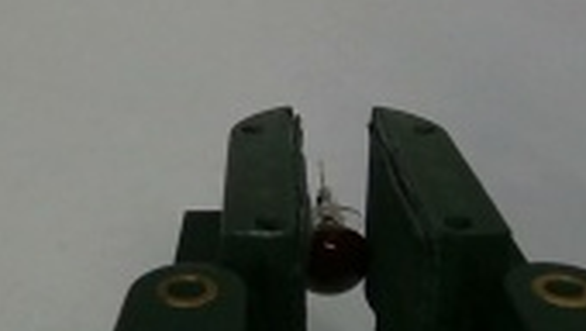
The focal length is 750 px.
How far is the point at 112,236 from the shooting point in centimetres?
15.0

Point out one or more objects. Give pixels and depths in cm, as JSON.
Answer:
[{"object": "tiny dark red bulb", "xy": [332, 260], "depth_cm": 9.4}]

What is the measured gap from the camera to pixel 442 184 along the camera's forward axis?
0.271ft

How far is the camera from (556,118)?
0.159 m

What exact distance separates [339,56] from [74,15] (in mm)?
63

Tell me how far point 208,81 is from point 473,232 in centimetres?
10.1

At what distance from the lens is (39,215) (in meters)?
0.152

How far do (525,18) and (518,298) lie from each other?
0.378 ft

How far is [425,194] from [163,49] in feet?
0.336

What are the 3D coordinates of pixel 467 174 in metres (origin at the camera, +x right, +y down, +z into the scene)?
(0.019, 0.001, 0.085)

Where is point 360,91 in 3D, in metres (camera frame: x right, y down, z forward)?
(0.014, -0.016, 0.163)

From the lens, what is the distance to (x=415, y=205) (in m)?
0.080

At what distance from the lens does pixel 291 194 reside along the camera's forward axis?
0.268 feet

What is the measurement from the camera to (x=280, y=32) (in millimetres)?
170

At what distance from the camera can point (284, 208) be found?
7.9 centimetres
